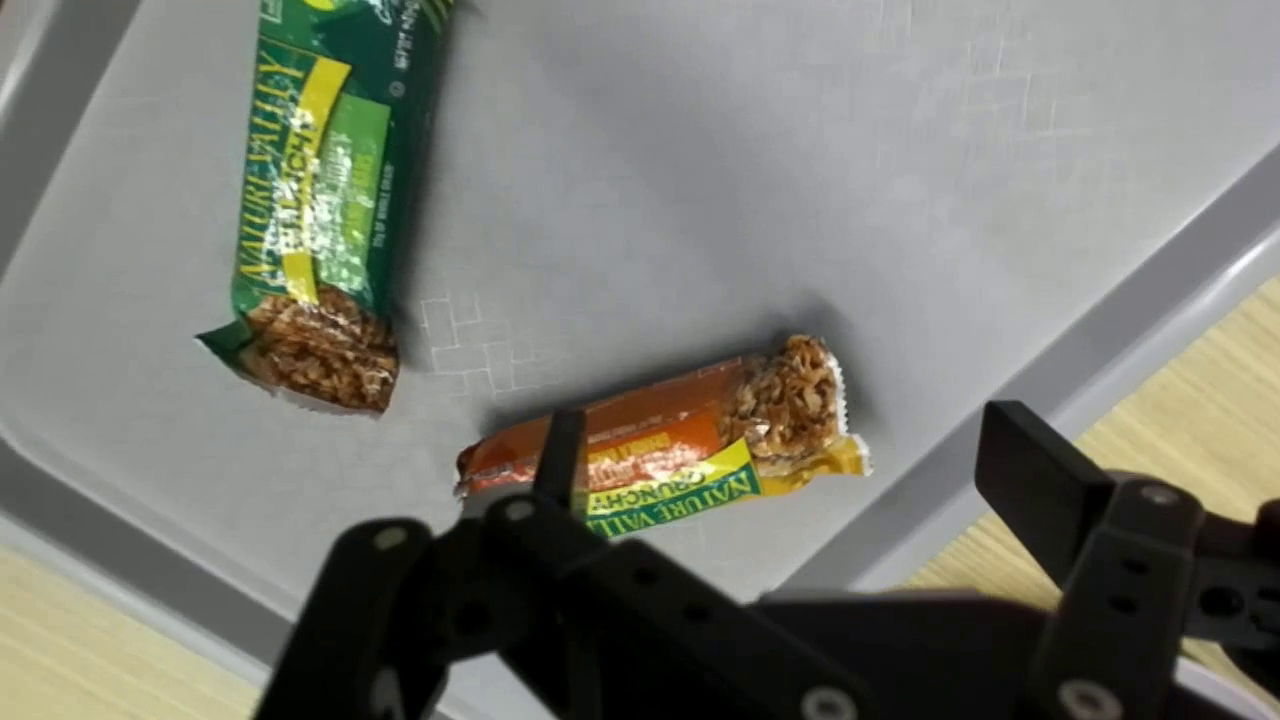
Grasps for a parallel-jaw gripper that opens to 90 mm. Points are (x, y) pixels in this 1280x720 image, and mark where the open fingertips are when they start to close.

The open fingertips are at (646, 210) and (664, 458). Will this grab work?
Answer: No

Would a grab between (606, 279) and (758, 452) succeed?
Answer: No

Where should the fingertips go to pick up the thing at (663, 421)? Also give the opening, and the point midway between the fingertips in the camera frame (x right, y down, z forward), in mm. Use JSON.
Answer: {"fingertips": [[684, 309], [759, 520]], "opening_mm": 79, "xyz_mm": [26, 19, 234]}

